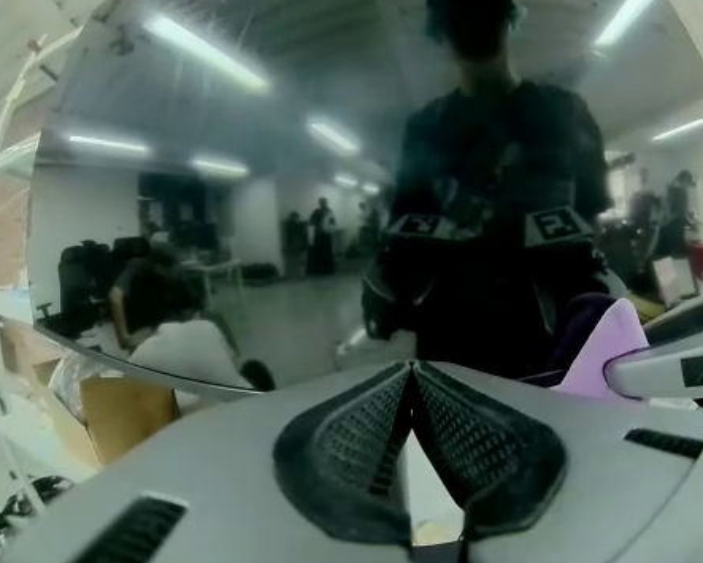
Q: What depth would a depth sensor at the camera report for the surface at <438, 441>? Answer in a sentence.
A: The z-distance from the camera to the surface at <438, 441> is 8.7cm.
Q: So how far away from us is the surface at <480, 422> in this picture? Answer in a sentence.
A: The surface at <480, 422> sits 6.4cm from the camera.
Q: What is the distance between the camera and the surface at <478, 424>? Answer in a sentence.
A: The z-distance from the camera to the surface at <478, 424> is 6.5cm.
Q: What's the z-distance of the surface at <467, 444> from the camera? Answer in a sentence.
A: The camera's distance to the surface at <467, 444> comes out to 7.1cm.
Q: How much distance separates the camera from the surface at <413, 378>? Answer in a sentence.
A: The depth at the surface at <413, 378> is 10.0cm.
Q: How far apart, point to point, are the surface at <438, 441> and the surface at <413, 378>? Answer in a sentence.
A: Taking depth into account, the surface at <438, 441> and the surface at <413, 378> are 2.9cm apart.
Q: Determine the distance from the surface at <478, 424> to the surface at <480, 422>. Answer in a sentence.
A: The estimated distance from the surface at <480, 422> to the surface at <478, 424> is 0.1cm.
